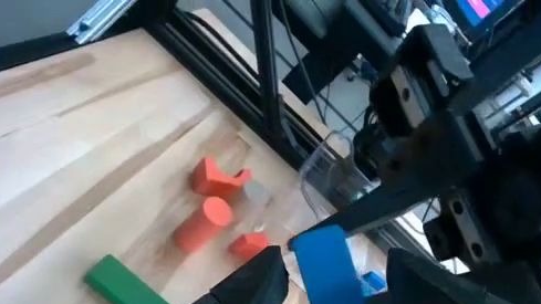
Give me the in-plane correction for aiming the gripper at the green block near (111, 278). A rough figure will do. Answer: left 6 inches, down 4 inches
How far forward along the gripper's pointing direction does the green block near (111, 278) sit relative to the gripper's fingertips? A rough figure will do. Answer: 6 inches
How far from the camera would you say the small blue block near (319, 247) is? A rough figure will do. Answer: 4 inches
